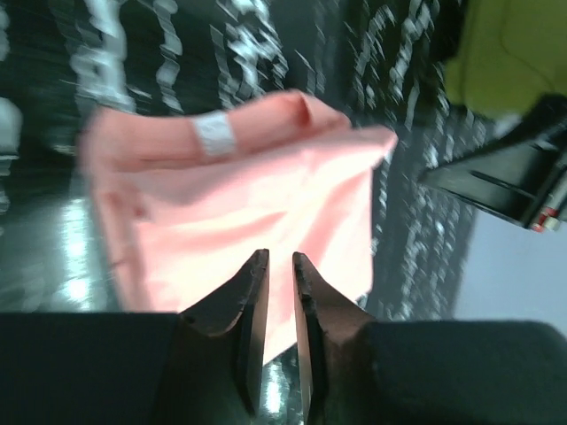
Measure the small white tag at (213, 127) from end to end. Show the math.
Actual size ≈ 3.0 cm
Edge pixels: (209, 113), (223, 155)
Size in the image = √((223 − 209)² + (155 − 113)²) = 44 px
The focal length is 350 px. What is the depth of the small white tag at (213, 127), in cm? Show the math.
Distance = focal length × actual size ÷ size in the image = 350 × 3.0 ÷ 44 = 23.9 cm
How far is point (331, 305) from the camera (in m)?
0.090
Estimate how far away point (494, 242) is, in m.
0.742
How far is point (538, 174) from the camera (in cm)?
25.9
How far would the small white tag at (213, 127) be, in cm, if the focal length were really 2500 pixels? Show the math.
Distance = focal length × actual size ÷ size in the image = 2500 × 3.0 ÷ 44 = 170.5 cm
